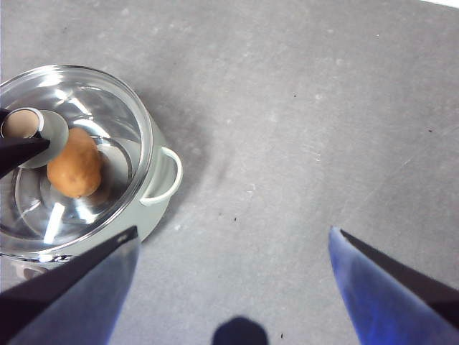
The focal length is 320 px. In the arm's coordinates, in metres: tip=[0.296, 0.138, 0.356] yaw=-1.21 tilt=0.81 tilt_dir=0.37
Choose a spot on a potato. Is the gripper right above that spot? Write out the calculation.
Potato: pixel (74, 166)
Spot straight below the gripper: (231, 297)
Offset right in the image ~ -0.198 m
Offset up in the image ~ 0.142 m
Image right, in the arm's axes = (cos(yaw), sin(yaw)) = (cos(-1.21), sin(-1.21)) = (0.353, -0.936)
Image up, in the arm's axes = (-sin(yaw), cos(yaw)) = (0.936, 0.353)
Move = offset right * image right + offset up * image up = -0.198 * (0.353, -0.936) + 0.142 * (0.936, 0.353) = (0.063, 0.235) m
Target = tip + move = (0.296, 0.138) + (0.063, 0.235) = (0.359, 0.373) m
Length of the move = sqrt(0.063**2 + 0.235**2) = 0.243 m
Lined up (within 0.02 m)? 0.243 >= 0.02, so no
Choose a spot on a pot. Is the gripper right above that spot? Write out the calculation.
Pot: pixel (161, 188)
Spot straight below the gripper: (231, 297)
Offset right in the image ~ -0.089 m
Offset up in the image ~ 0.116 m
Image right, in the arm's axes = (cos(yaw), sin(yaw)) = (cos(-1.21), sin(-1.21)) = (0.353, -0.936)
Image up, in the arm's axes = (-sin(yaw), cos(yaw)) = (0.936, 0.353)
Move = offset right * image right + offset up * image up = -0.089 * (0.353, -0.936) + 0.116 * (0.936, 0.353) = (0.077, 0.124) m
Target = tip + move = (0.296, 0.138) + (0.077, 0.124) = (0.373, 0.262) m
Length of the move = sqrt(0.077**2 + 0.124**2) = 0.146 m
Lined up (within 0.02 m)? 0.146 >= 0.02, so no
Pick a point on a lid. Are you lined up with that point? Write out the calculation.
Lid: pixel (107, 108)
Spot straight below the gripper: (231, 297)
Offset right in the image ~ -0.172 m
Offset up in the image ~ 0.229 m
Image right, in the arm's axes = (cos(yaw), sin(yaw)) = (cos(-1.21), sin(-1.21)) = (0.353, -0.936)
Image up, in the arm's axes = (-sin(yaw), cos(yaw)) = (0.936, 0.353)
Move = offset right * image right + offset up * image up = -0.172 * (0.353, -0.936) + 0.229 * (0.936, 0.353) = (0.154, 0.242) m
Target = tip + move = (0.296, 0.138) + (0.154, 0.242) = (0.450, 0.380) m
Length of the move = sqrt(0.154**2 + 0.242**2) = 0.287 m
Lined up (within 0.02 m)? 0.287 >= 0.02, so no
